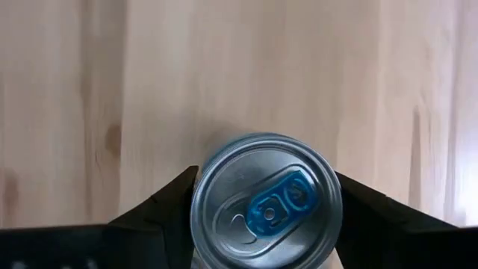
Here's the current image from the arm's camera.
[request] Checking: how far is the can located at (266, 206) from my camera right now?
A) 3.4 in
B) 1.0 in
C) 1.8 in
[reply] A
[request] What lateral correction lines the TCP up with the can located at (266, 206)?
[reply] Left 0.1 in
